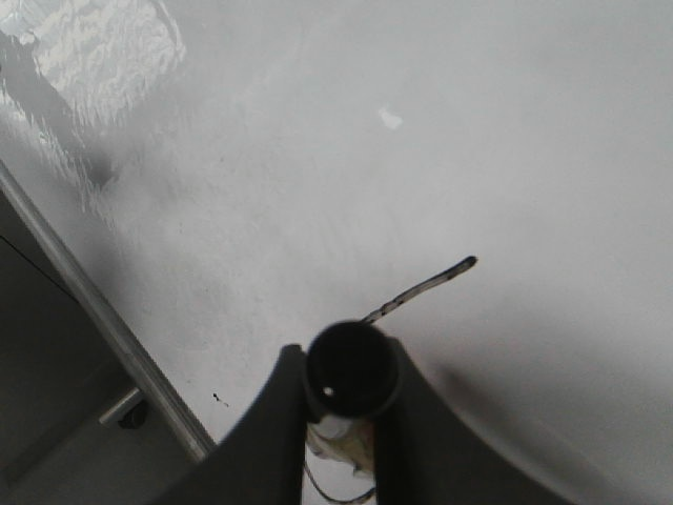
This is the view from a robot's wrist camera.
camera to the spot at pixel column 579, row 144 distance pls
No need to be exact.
About 14 cm from the camera.
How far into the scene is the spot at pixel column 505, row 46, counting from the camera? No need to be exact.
The spot at pixel column 505, row 46 sits about 15 cm away.
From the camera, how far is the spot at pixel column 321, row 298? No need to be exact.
The camera is 20 cm from the spot at pixel column 321, row 298.
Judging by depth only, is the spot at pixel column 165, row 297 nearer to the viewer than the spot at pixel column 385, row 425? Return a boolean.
false
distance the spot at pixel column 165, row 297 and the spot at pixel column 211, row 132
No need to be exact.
Estimated: 10 cm.
